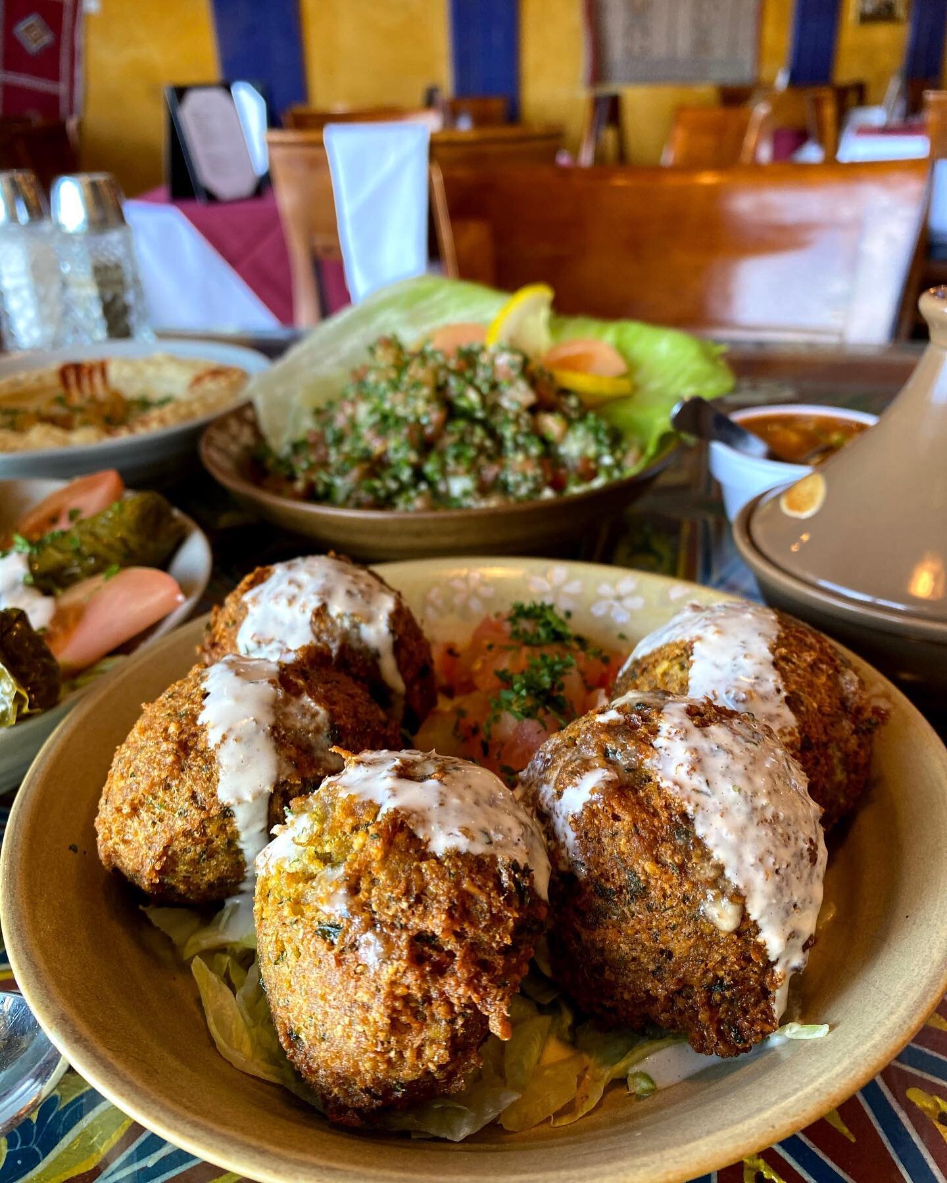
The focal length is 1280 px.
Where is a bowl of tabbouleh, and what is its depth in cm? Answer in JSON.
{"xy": [457, 422], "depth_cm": 46.8}
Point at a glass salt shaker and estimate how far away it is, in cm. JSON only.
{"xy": [97, 260], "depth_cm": 69.7}
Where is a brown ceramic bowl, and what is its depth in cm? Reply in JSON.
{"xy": [424, 523], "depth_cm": 40.8}
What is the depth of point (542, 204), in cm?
67.4
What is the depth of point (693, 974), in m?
0.28
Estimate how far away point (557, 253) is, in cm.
68.7
